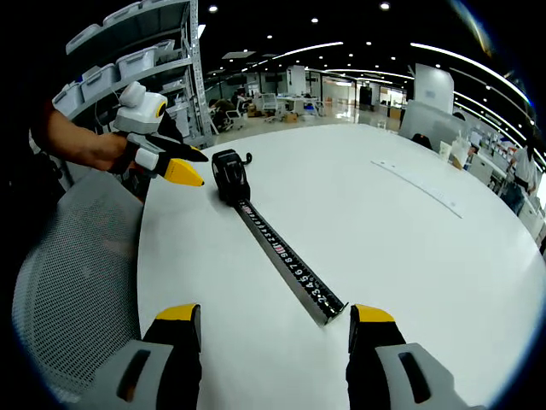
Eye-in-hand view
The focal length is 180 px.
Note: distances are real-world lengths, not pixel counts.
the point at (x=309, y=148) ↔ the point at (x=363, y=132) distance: 0.414 m
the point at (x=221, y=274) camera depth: 0.196 m
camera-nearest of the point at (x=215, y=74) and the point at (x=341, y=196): the point at (x=341, y=196)
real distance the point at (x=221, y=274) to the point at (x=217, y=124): 3.846 m
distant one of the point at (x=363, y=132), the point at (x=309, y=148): the point at (x=363, y=132)
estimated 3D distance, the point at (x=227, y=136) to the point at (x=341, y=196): 3.466 m
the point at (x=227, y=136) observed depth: 3.219 m
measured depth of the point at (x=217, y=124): 3.276 m
